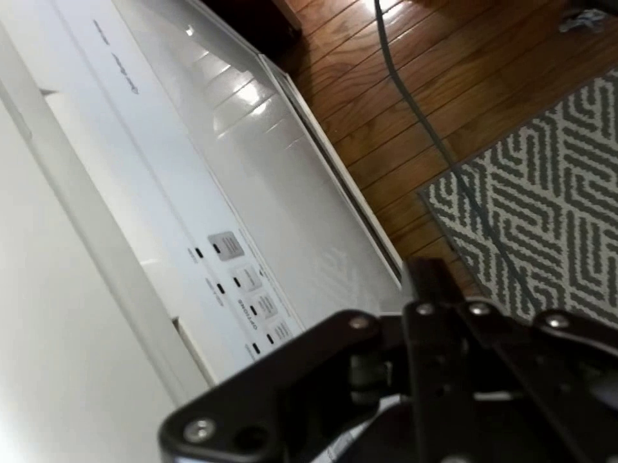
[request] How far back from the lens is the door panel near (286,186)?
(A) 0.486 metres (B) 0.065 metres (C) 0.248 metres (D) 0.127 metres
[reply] A
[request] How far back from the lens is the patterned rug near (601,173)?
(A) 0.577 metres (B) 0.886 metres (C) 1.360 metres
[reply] B
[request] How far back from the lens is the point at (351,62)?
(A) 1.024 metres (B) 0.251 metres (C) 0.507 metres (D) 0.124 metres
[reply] A
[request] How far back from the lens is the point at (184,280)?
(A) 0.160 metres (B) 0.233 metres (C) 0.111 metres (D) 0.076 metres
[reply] B
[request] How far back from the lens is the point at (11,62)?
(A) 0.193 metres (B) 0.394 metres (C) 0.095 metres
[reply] A
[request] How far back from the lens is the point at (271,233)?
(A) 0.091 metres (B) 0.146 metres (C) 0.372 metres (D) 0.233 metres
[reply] C
